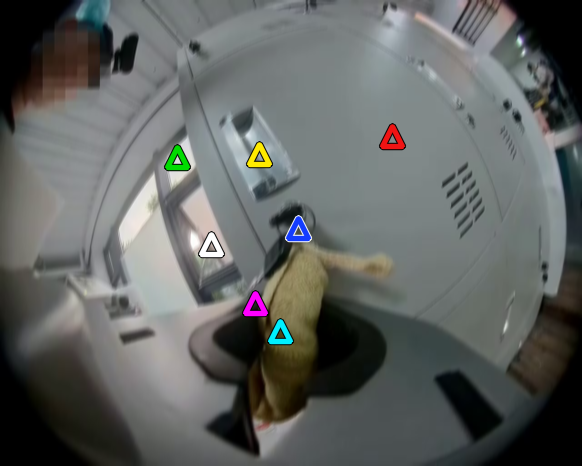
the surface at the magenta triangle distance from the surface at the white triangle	1.275 m
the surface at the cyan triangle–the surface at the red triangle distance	0.168 m
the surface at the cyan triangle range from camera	0.052 m
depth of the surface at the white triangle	1.128 m
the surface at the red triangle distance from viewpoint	0.094 m
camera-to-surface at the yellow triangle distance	0.113 m
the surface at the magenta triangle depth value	0.061 m
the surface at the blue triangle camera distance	0.108 m
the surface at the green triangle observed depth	1.114 m
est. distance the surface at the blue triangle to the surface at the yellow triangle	0.075 m
